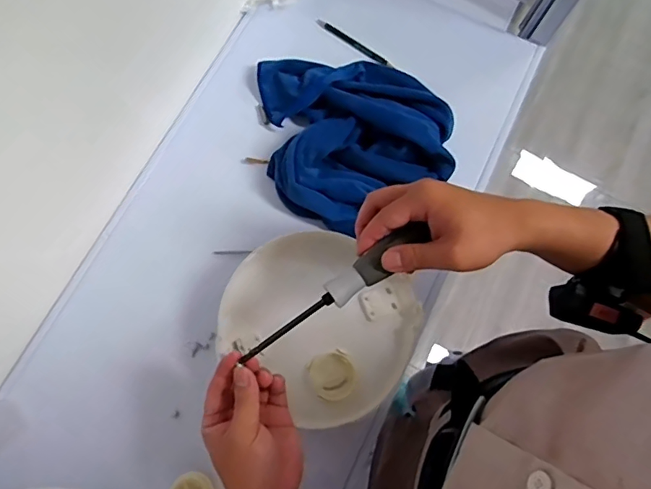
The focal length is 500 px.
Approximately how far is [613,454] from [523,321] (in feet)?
4.753

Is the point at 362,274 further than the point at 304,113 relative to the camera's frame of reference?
No

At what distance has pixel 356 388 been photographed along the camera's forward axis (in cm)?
53.7

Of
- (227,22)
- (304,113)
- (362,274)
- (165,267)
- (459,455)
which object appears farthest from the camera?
(227,22)

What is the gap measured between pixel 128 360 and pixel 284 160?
0.957 feet

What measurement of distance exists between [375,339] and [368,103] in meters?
0.285

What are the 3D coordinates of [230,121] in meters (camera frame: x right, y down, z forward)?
(-0.128, -0.165, 0.659)

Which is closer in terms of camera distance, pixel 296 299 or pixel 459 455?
pixel 459 455

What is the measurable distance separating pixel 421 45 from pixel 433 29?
35mm

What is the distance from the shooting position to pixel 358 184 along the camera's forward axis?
23.74 inches

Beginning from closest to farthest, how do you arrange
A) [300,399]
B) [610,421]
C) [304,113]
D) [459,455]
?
[610,421] → [459,455] → [300,399] → [304,113]

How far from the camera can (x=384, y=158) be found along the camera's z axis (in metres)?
0.611

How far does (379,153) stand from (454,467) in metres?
0.369

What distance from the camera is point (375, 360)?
21.97 inches

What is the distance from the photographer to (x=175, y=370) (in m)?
0.557

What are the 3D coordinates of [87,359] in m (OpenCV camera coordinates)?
(-0.261, 0.127, 0.534)

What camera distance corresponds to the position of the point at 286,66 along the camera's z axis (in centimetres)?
66.8

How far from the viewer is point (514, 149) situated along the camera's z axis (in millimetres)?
1793

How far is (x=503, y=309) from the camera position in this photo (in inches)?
64.87

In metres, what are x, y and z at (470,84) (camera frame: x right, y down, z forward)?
(0.233, -0.258, 0.813)

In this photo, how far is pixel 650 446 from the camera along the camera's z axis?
0.850 ft

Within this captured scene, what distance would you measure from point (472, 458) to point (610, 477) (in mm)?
101

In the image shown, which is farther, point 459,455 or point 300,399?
point 300,399
